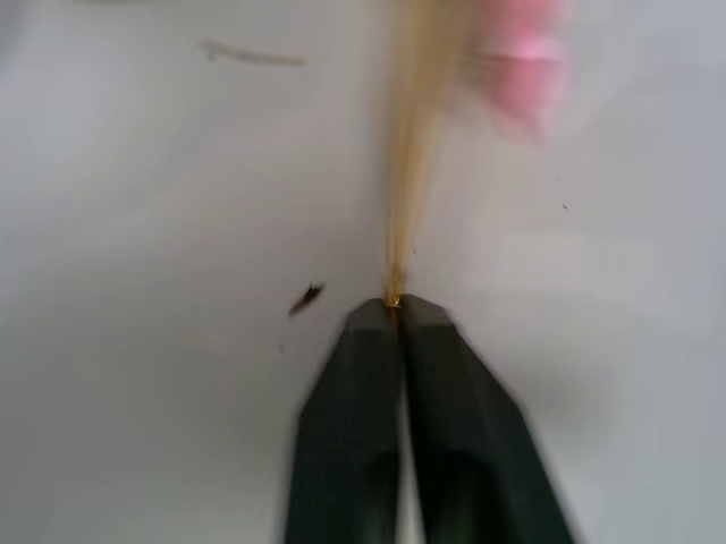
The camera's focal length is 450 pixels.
nearer the camera, pixel 454,109 or pixel 354,314: pixel 354,314
distance pixel 354,314 to pixel 572,388: 0.054m
distance from camera to pixel 393,291: 0.103m
distance from camera to pixel 492,198: 0.107m
pixel 551,64 depth from viewpoint: 0.109m
pixel 469,279 to pixel 492,198 dist: 0.020m
pixel 572,388 depth estimate: 0.100m
camera-to-pixel 469,279 distance: 0.104m
